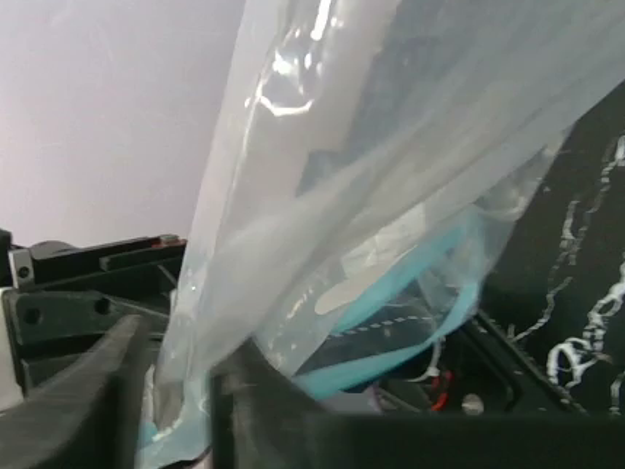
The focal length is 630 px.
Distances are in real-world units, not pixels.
**Question:** Please compute the straight-line distance between the point at x=175, y=99 and the point at x=570, y=181.
**Answer:** Around 0.415 meters.

**Question:** Along the optical axis, what's the offset from the point at x=150, y=248 to the point at x=175, y=99?
**Answer:** Close to 0.370 meters.

**Question:** Quick one: depth of the point at x=134, y=149?
**Answer:** Its depth is about 0.701 meters.

**Question:** Which one is less deep in the scene, the point at x=586, y=392 or the point at x=386, y=385?
**Answer:** It's the point at x=586, y=392.

**Question:** camera-to-point at x=447, y=344 minus camera-to-point at x=570, y=181?
**Answer:** About 0.081 meters further away.

**Question:** Compute the norm of the vector from the point at x=150, y=248 to the point at x=386, y=385.
**Answer:** The distance is about 0.341 meters.

**Question:** Judging from the image, how far is the point at x=447, y=344 from the point at x=586, y=392?
**Answer:** I'd say 0.128 meters.

